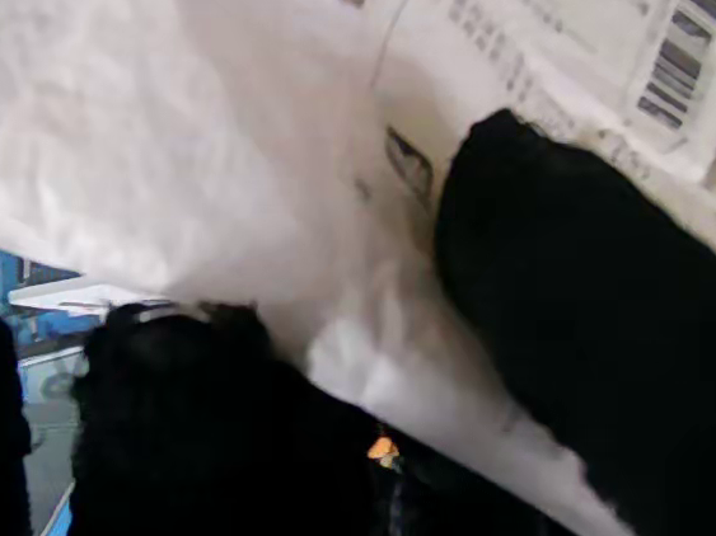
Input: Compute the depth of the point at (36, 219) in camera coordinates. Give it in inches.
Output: 3.3 in from the camera.
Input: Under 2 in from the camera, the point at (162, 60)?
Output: No.
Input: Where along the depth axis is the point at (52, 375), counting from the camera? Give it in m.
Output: About 0.609 m.
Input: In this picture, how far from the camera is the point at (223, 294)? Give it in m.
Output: The depth is 0.090 m.
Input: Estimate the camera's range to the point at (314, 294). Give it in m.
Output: Close to 0.092 m.
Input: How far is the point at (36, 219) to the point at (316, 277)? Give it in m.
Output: About 0.037 m apart.
